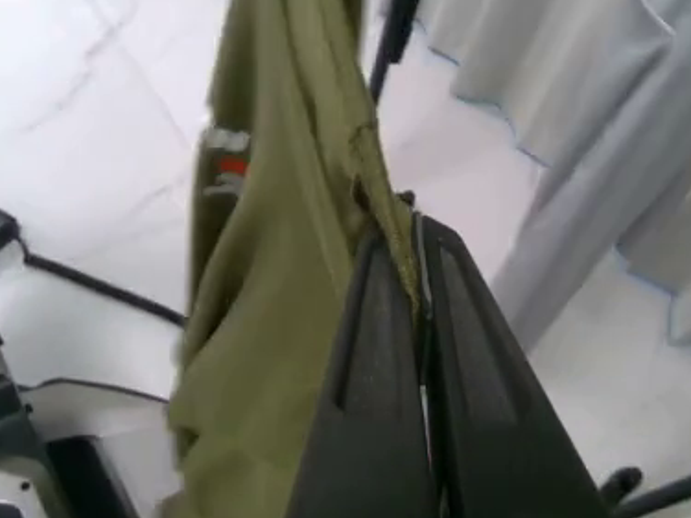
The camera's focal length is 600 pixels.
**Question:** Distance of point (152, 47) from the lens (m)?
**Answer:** 1.490 metres

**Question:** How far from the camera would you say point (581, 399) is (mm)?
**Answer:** 1152 millimetres

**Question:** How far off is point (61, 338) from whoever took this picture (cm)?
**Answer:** 101.9 centimetres

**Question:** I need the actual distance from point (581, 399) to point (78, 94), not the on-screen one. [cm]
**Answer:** 125.5 centimetres

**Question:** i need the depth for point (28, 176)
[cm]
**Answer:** 118.8 centimetres

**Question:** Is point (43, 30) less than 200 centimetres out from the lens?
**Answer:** yes

